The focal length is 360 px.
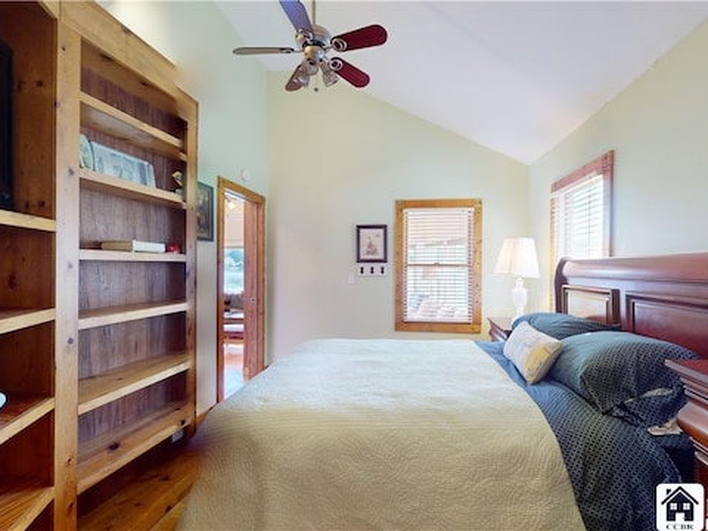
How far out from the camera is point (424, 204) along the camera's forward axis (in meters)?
4.26

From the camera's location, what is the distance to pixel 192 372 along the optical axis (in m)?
2.39

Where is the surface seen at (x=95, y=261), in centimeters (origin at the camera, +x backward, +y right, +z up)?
(-201, -138, 2)

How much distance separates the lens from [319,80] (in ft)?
13.7

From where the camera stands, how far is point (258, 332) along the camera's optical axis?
4.36 metres

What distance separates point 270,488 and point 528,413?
1.03 metres

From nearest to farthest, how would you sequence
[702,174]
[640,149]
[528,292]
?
[702,174] < [640,149] < [528,292]

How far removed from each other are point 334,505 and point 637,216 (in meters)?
2.33

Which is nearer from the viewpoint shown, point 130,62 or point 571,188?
point 130,62

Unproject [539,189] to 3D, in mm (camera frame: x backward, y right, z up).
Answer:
(-3804, 2031, 828)

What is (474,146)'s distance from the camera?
419cm

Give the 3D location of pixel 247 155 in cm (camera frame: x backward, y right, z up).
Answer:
(-394, -114, 118)

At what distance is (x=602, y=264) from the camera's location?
2.24m

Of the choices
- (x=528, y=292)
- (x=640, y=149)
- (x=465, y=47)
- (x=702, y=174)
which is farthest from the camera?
(x=528, y=292)

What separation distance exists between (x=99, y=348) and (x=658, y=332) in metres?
2.93

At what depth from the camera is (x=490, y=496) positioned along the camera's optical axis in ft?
4.05

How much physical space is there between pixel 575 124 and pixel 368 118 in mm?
2291

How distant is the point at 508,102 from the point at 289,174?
2.58 m

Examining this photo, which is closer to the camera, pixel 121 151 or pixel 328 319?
pixel 121 151

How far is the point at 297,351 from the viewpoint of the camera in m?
2.45

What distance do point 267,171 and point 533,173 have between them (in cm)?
315

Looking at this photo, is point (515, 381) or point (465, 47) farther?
point (465, 47)

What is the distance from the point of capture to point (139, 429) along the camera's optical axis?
2067 millimetres
